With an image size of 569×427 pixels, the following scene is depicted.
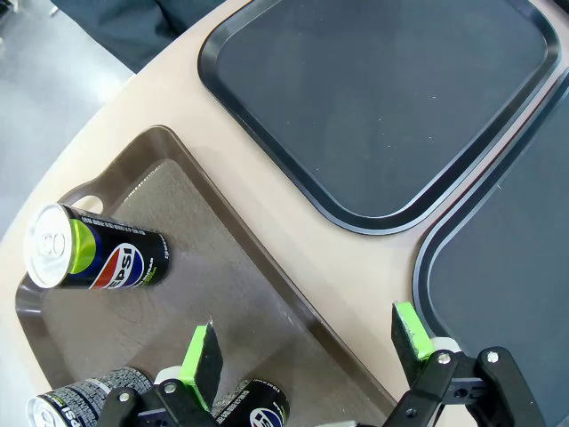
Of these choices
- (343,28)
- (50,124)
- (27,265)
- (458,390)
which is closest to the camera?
(458,390)

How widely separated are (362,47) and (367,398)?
0.978 feet

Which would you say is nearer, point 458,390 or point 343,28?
point 458,390

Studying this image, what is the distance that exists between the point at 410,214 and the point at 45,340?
393 mm

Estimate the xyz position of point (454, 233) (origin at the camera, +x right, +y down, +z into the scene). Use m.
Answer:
(0.132, 0.012, 0.225)

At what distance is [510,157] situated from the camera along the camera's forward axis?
0.732 feet

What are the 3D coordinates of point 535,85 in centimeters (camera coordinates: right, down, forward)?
(24.3, -12.8, 22.4)

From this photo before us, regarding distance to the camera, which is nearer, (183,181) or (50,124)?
(183,181)

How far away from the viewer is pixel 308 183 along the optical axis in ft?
0.82

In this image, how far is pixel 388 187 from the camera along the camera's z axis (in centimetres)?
23.9

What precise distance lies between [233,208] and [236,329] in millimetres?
97

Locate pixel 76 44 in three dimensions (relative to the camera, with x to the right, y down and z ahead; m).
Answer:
(-1.039, -0.866, 1.197)

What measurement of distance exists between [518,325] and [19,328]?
0.54m

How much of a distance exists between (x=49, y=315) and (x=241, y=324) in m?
0.23

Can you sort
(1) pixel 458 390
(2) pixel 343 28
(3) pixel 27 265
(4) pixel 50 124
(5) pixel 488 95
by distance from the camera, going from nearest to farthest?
(1) pixel 458 390, (3) pixel 27 265, (5) pixel 488 95, (2) pixel 343 28, (4) pixel 50 124

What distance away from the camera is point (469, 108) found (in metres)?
0.23

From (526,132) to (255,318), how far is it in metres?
0.28

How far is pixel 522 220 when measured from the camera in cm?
21.5

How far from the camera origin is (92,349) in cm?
26.5

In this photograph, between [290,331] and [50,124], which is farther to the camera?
[50,124]

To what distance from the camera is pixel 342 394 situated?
22.2cm

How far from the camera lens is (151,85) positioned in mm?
295

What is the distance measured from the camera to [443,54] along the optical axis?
244mm
